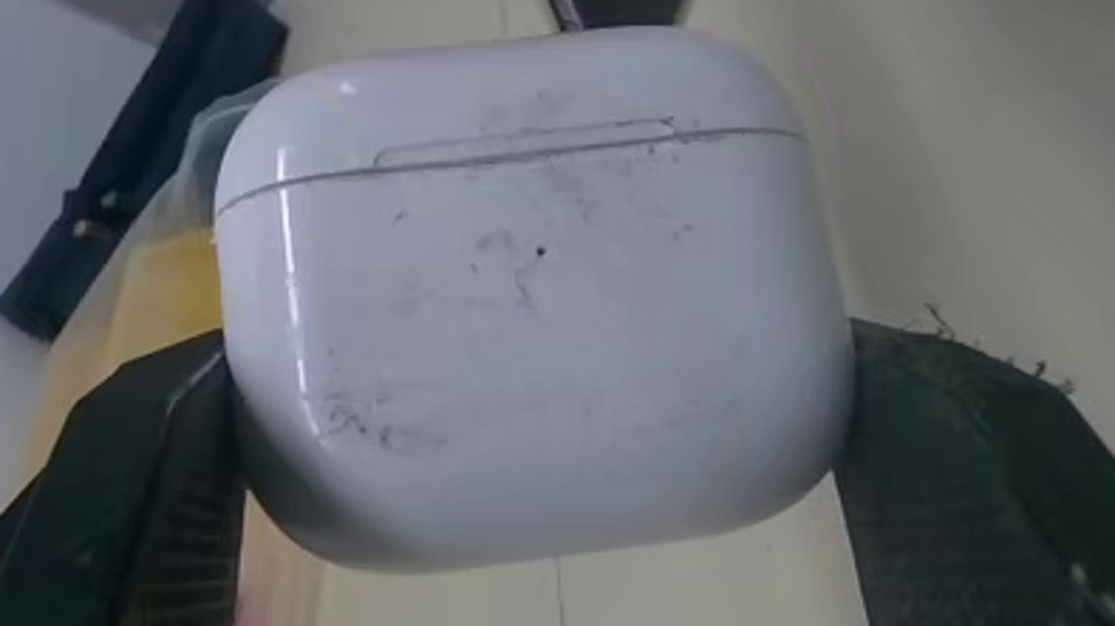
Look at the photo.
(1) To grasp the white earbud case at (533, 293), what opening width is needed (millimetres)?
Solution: 51
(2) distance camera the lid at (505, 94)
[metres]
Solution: 0.094
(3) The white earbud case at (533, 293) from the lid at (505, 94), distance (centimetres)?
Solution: 1.8
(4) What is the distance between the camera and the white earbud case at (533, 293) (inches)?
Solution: 3.4
